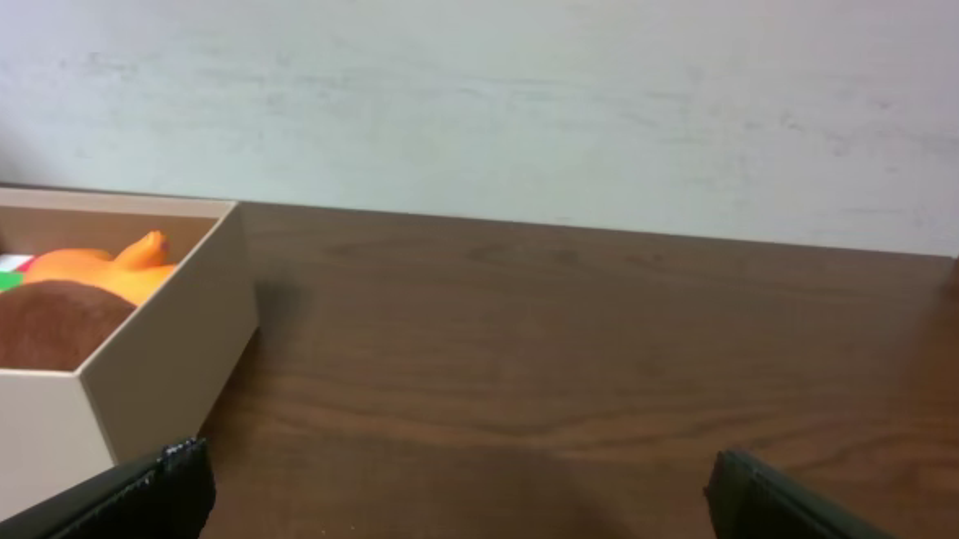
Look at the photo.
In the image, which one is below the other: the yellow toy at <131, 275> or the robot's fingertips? the robot's fingertips
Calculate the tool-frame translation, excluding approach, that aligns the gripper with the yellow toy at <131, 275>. 21.1cm to the left, then 6.0cm down
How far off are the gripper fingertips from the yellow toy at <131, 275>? 32.5cm
